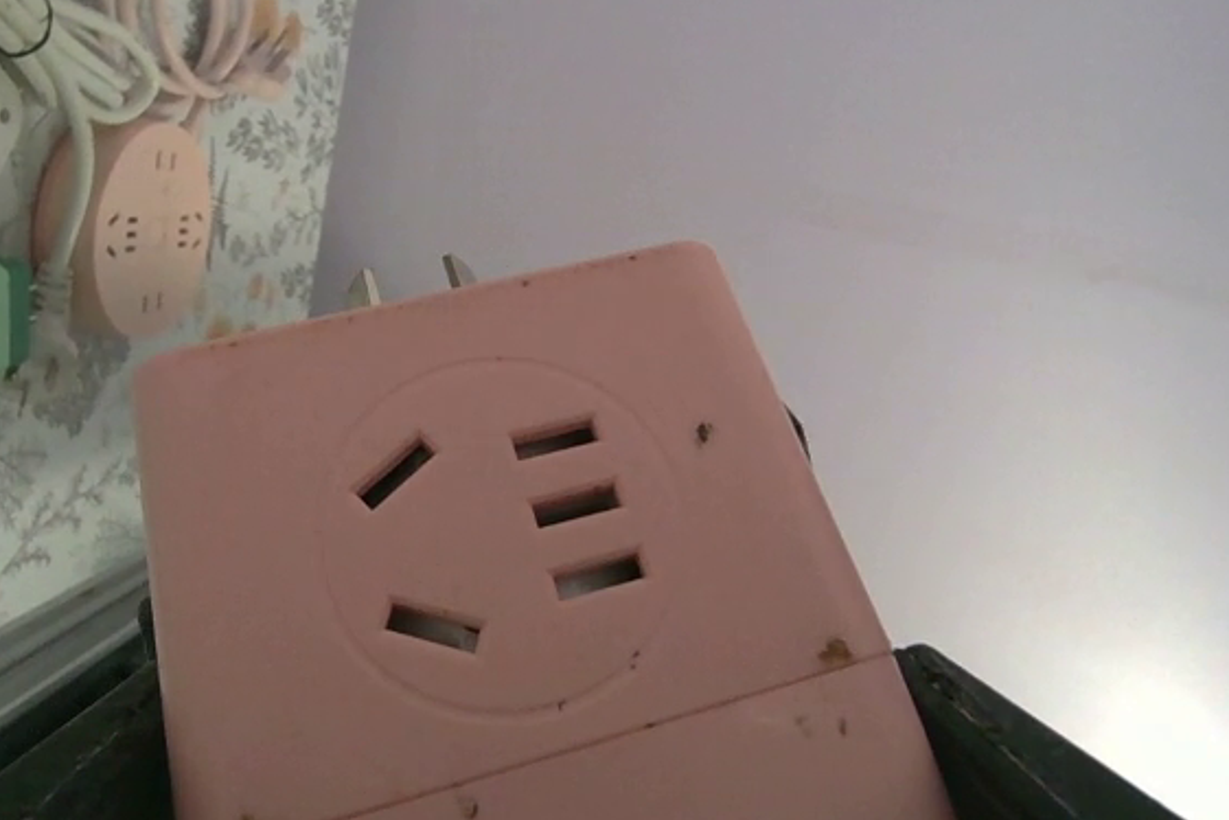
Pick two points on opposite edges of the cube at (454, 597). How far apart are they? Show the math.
Real size: about 6.0 cm
Edge pixels: (160, 627), (851, 557)
Apparent size = sqrt((851 - 160)^2 + (627 - 557)^2) = 695 px
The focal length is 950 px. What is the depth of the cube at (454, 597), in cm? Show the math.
Depth = focal length * real size / apparent size = 950 * 6.0 / 695 = 8.2 cm
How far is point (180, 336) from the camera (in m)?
0.536
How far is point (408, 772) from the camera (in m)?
0.074
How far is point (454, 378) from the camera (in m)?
0.091
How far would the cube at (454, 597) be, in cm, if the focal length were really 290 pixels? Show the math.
Depth = focal length * real size / apparent size = 290 * 6.0 / 695 = 2.5 cm
